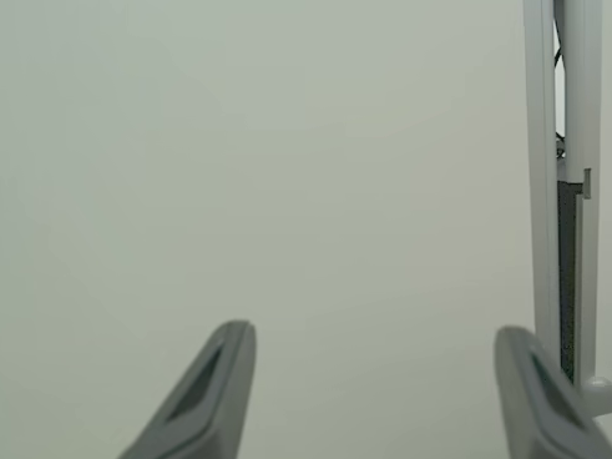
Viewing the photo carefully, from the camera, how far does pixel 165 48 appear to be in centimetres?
68.1

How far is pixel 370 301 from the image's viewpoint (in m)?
0.72

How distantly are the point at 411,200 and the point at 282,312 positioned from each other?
0.20 m

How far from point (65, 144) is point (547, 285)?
0.56m

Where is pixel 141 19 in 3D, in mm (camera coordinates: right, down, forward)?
(-166, -211, 677)

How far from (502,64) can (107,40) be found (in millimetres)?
410

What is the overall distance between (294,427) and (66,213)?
1.212 feet

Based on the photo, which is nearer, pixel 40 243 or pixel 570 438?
pixel 570 438

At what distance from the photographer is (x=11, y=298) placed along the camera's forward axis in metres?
0.76

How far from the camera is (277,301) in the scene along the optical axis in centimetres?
73.1

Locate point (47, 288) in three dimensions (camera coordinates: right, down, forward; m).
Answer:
(-0.304, 0.072, 0.756)

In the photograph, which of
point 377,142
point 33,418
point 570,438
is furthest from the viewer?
point 33,418

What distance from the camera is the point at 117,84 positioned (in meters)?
0.69

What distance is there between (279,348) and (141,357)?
6.74 inches

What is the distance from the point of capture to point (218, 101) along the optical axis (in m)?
0.69

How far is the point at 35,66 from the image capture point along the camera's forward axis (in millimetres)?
700

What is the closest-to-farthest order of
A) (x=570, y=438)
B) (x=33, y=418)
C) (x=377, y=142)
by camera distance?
(x=570, y=438), (x=377, y=142), (x=33, y=418)

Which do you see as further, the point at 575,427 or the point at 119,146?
the point at 119,146

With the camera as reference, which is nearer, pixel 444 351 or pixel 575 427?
pixel 575 427

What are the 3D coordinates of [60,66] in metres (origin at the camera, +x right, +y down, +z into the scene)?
(-0.255, -0.167, 0.697)

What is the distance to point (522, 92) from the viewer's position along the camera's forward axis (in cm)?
65.2

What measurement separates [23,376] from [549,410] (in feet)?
2.69

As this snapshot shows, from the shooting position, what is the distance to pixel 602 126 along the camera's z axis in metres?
0.65
